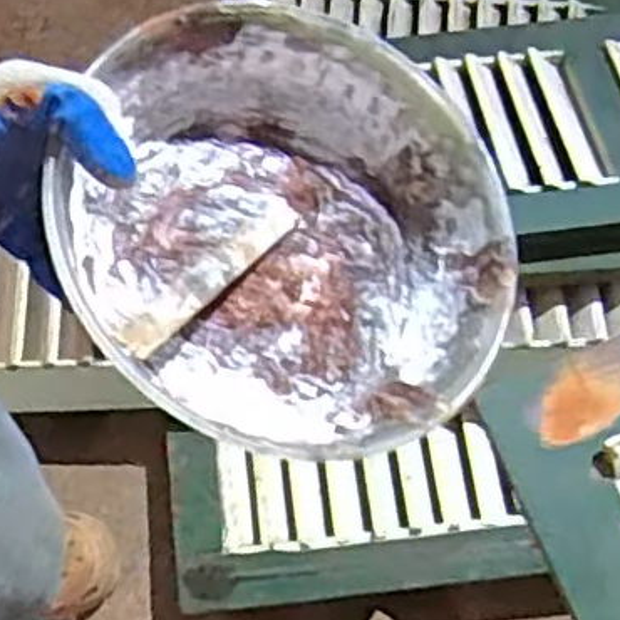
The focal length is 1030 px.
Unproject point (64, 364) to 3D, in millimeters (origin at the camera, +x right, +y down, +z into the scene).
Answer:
(-289, 62, 1210)

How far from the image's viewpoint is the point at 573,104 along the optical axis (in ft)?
4.18

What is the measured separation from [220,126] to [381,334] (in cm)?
13.1

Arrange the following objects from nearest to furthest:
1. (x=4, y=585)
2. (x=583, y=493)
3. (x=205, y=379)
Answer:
(x=205, y=379) → (x=583, y=493) → (x=4, y=585)

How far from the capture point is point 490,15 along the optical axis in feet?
4.76

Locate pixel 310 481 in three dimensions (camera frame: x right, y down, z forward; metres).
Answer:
(0.000, 0.194, 1.203)

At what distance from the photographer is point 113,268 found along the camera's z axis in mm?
470

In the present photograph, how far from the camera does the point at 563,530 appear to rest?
1.985 feet

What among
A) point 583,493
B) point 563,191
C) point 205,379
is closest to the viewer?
point 205,379

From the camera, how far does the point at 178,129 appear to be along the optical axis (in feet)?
1.64

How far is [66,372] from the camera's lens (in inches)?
47.45

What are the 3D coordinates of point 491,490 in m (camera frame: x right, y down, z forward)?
(0.208, 0.204, 1.222)

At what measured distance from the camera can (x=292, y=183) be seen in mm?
514

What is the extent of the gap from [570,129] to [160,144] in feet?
2.80

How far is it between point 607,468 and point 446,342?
186 millimetres

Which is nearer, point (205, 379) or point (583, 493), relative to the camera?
point (205, 379)

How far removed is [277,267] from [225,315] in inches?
1.47

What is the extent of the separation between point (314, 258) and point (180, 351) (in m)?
0.08

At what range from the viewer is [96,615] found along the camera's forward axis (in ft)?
4.00

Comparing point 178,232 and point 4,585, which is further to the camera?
point 4,585

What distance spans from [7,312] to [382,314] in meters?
0.86

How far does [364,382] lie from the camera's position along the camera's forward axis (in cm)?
49.1
